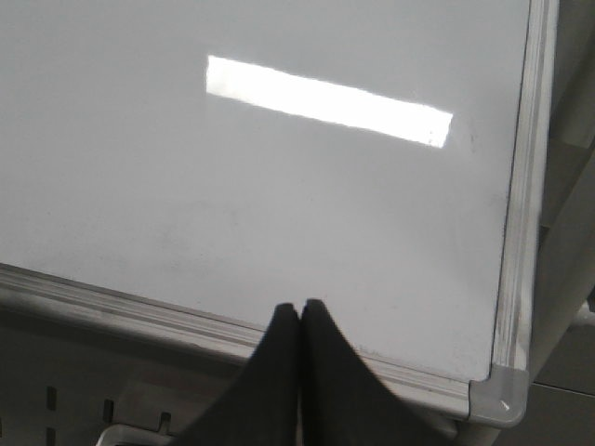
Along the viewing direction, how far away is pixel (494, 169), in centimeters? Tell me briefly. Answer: Pixel (494, 169) lies at roughly 27.7 centimeters from the camera.
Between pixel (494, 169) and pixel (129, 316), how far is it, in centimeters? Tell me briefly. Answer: The real-world distance between pixel (129, 316) and pixel (494, 169) is approximately 22.3 centimeters.
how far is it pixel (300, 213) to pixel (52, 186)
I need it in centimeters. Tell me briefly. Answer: The vector from pixel (300, 213) to pixel (52, 186) has a length of 13.5 centimeters.
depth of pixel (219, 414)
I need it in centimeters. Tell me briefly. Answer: Pixel (219, 414) appears at a camera distance of 6.8 centimeters.
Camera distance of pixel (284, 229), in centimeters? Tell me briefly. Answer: Pixel (284, 229) is at a depth of 25.5 centimeters.
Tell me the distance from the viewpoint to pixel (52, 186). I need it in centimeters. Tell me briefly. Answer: Pixel (52, 186) has a depth from the camera of 24.7 centimeters.
